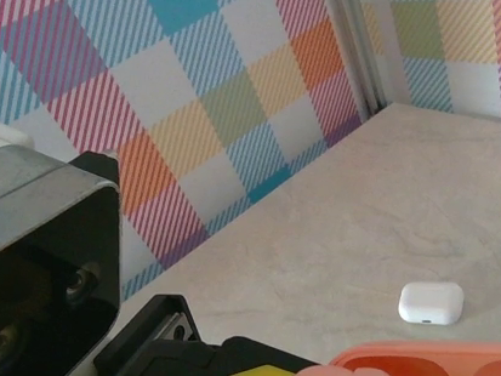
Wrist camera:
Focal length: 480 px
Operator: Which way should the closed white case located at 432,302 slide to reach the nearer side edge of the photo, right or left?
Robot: right
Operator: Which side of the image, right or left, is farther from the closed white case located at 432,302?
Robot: left
